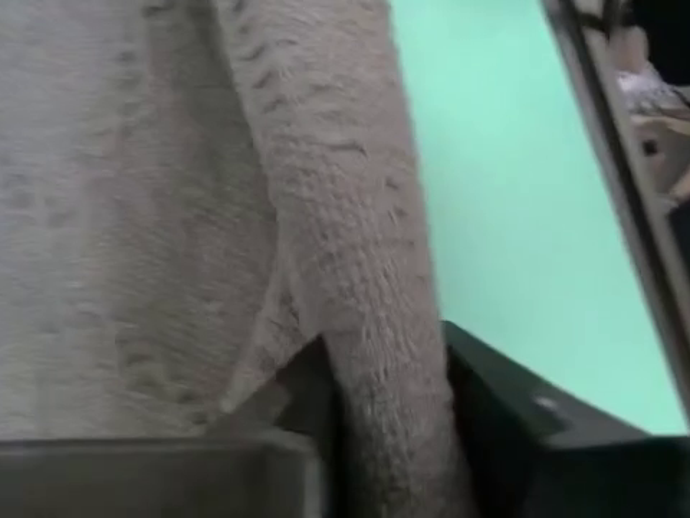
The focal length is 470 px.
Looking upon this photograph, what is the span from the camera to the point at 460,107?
14.3cm

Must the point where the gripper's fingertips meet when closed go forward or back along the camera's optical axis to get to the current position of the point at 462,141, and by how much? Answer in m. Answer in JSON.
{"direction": "forward", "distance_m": 0.033}

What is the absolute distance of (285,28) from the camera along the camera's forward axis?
0.270 ft

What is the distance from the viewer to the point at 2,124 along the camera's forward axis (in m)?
0.119

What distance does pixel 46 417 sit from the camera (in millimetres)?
116

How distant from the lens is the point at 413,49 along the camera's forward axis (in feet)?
0.464

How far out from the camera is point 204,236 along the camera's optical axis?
4.90 inches

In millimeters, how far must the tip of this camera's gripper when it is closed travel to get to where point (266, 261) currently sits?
41

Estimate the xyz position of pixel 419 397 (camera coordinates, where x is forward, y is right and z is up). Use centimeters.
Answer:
(7.5, 1.2, -2.2)

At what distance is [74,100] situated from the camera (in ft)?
0.401

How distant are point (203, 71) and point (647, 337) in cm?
15.8

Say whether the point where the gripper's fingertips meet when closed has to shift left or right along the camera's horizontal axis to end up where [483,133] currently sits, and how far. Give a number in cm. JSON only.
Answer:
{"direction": "right", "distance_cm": 3.2}

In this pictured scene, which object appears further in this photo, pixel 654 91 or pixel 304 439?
pixel 654 91

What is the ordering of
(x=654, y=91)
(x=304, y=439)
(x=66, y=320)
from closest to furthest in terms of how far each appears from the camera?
(x=304, y=439)
(x=66, y=320)
(x=654, y=91)

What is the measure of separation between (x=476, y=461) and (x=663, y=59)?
85.4cm

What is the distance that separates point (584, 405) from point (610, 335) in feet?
0.314

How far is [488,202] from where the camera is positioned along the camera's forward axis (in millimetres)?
143

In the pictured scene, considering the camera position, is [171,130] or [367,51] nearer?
[367,51]

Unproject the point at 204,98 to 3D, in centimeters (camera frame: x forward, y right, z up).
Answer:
(12.7, -3.8, 4.4)

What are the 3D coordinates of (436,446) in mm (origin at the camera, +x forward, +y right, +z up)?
(74, 15, -30)

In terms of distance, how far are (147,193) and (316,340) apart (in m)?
0.065

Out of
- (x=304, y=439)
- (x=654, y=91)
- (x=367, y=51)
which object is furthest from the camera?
(x=654, y=91)

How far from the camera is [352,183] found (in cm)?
8.0

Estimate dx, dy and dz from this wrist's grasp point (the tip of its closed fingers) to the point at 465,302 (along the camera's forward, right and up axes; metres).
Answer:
(0.032, 0.025, 0.007)
